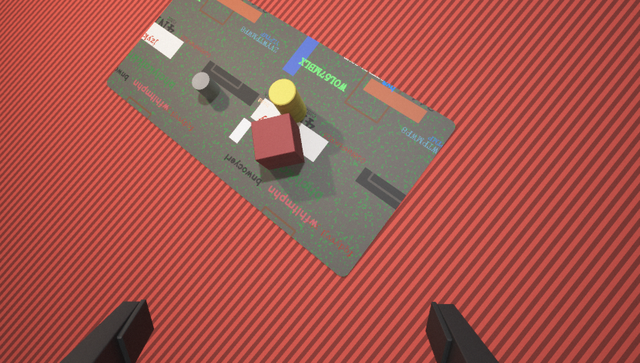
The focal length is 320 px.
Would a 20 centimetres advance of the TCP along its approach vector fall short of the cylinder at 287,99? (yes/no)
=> yes
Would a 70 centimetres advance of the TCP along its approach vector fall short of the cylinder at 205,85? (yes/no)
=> no
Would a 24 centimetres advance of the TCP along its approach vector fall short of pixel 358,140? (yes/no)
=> yes
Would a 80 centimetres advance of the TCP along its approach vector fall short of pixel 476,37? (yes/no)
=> no
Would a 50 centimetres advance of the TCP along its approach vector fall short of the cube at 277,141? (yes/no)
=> no
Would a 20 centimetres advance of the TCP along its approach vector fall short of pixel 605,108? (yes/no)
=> yes
